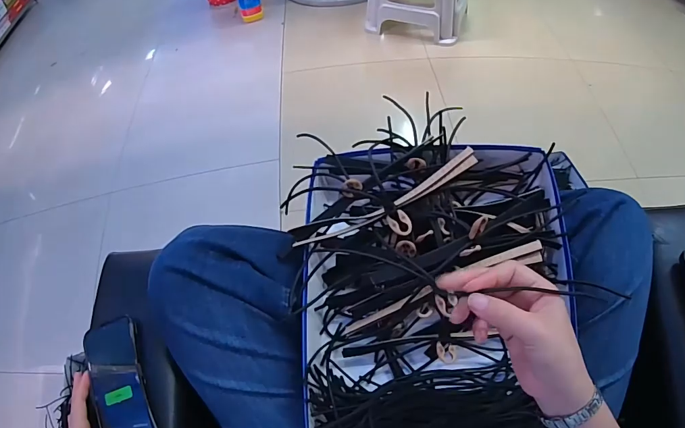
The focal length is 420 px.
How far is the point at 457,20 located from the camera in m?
1.436

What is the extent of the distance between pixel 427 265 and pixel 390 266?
38mm

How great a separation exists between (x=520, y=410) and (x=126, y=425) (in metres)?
0.434

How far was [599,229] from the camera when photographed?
0.390 metres

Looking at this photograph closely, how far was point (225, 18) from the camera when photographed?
189.1 cm

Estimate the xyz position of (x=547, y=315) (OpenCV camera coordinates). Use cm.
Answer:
(14.9, 7.2, 27.0)

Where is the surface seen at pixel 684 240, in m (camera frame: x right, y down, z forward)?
(0.466, 0.024, 0.425)

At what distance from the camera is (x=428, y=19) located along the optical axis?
4.631 feet

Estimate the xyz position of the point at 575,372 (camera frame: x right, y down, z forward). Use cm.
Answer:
(17.4, 11.7, 25.9)

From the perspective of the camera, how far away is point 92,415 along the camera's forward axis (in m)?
0.369

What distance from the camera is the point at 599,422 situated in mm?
261

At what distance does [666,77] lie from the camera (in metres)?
1.480

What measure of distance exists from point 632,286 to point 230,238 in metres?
0.442

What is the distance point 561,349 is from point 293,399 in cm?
26.2

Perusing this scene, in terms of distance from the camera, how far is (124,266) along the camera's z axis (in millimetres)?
500

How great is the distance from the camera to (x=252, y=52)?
166.4cm
